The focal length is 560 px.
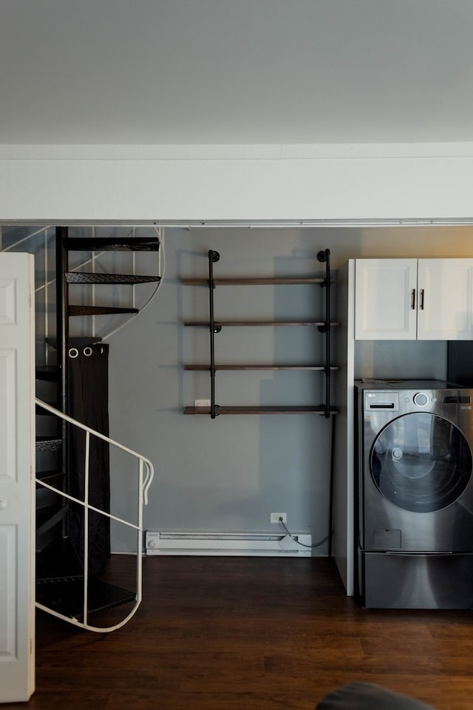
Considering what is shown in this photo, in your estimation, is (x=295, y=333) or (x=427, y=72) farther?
(x=295, y=333)

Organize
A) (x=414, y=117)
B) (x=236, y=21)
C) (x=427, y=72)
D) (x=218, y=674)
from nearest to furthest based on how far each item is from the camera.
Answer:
(x=236, y=21) < (x=427, y=72) < (x=414, y=117) < (x=218, y=674)

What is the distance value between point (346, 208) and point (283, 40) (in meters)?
0.97

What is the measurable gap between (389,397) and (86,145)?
6.85 ft

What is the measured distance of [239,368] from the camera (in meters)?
3.80

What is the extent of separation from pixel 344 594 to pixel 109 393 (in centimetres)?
205

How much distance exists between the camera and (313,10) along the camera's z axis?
1362 millimetres

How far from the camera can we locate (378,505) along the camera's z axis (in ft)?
10.8

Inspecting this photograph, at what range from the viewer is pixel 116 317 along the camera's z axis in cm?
402

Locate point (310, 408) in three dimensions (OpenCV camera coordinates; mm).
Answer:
(515, 371, 3908)

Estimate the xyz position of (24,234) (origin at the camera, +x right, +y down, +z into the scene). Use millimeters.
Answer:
(-1477, -843, 3934)

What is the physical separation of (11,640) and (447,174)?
276 centimetres

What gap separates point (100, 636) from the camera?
9.78ft

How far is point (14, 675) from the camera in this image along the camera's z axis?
247cm

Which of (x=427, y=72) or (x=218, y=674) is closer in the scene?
(x=427, y=72)

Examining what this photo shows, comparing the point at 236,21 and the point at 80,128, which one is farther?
the point at 80,128

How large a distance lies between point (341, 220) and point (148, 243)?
135cm

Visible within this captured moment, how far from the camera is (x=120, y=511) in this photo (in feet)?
13.4

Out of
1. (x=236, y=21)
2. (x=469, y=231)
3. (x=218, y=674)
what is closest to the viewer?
(x=236, y=21)

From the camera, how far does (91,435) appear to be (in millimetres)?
3748

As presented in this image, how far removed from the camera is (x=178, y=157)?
2.38m

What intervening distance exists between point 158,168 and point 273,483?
2452mm

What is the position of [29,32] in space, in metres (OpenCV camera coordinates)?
(-0.54, -0.84, 1.47)
